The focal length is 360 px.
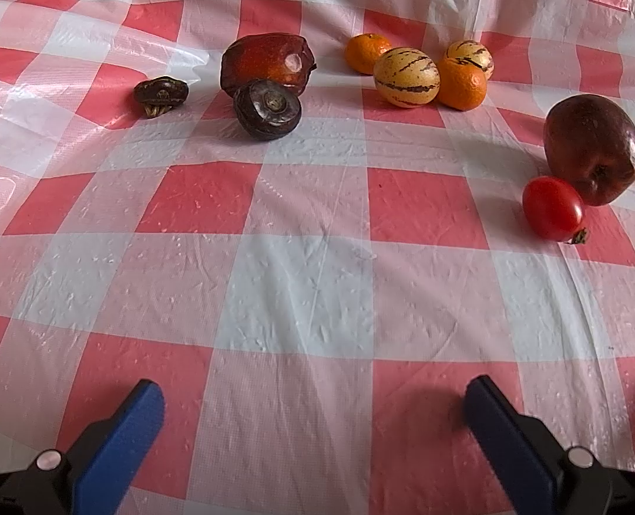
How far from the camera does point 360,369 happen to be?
4.60 inches

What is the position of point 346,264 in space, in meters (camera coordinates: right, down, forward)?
(0.012, 0.003, 0.146)

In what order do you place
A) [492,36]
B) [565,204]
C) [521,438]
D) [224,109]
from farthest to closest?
[492,36] → [224,109] → [565,204] → [521,438]

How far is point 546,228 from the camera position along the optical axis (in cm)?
14.9

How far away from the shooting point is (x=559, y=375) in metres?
0.111

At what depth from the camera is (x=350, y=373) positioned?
11.6cm

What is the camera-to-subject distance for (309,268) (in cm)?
14.5

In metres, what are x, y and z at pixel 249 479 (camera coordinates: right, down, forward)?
(-0.020, 0.067, 0.093)

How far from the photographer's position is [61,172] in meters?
0.201

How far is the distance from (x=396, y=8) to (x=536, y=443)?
323mm

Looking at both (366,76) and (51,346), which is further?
(366,76)

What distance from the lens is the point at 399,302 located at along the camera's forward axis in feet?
0.440

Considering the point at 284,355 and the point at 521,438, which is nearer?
the point at 521,438

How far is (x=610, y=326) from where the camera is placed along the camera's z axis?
12.4 cm

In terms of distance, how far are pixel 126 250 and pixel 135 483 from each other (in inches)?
4.10

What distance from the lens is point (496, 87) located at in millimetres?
282

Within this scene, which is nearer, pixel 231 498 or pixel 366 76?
pixel 231 498

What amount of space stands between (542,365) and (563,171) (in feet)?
0.384

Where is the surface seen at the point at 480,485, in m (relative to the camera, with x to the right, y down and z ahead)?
(0.052, 0.071, 0.089)

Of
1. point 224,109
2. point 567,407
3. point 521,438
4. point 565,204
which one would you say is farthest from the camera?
point 224,109

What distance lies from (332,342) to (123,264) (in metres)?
0.100

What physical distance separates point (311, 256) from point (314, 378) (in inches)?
2.07

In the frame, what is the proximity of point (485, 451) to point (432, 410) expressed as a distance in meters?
0.024
